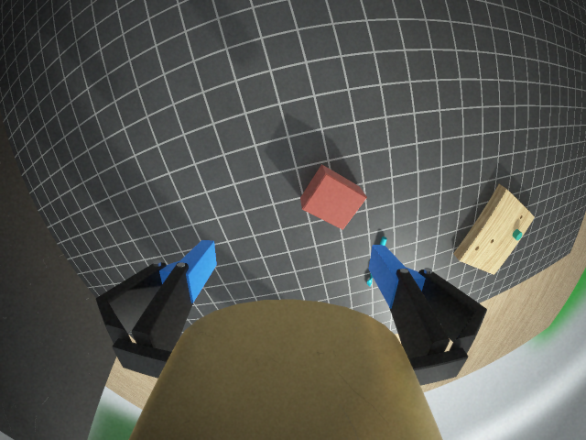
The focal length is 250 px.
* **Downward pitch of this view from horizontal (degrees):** 60
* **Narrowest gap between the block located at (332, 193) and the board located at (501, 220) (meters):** 0.158
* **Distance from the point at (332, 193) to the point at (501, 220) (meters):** 0.216
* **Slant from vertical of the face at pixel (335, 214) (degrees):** 90
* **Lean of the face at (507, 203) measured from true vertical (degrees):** 90
